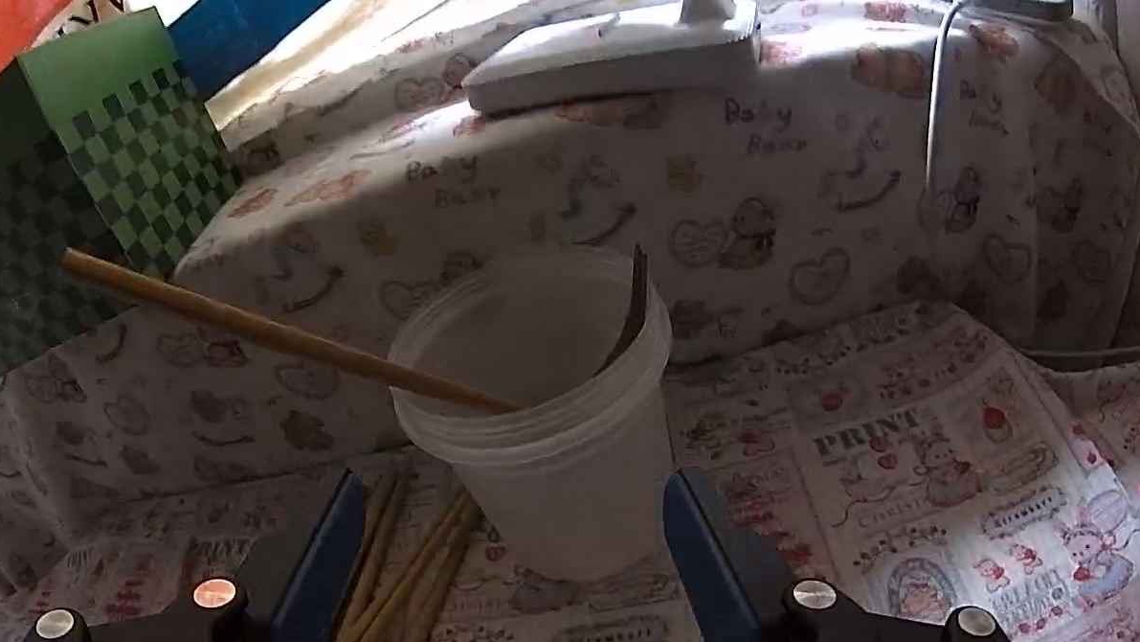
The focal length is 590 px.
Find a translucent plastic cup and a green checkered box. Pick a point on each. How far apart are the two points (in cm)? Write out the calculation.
Translucent plastic cup: at (566, 475), depth ≈ 17.8 cm
Green checkered box: at (93, 147), depth ≈ 20.6 cm
Difference across the image ≈ 24.2 cm
Depth difference = 20.6 - 17.8 = 2.8 cm
Straight-line distance = √(difference across the image² + depth difference²) = √(24.2² + 2.8²) = 24.4 cm
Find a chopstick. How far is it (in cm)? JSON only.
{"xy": [98, 272], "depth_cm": 12.9}
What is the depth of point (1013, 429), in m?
0.187
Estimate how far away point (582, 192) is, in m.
0.240
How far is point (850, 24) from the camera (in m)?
0.226
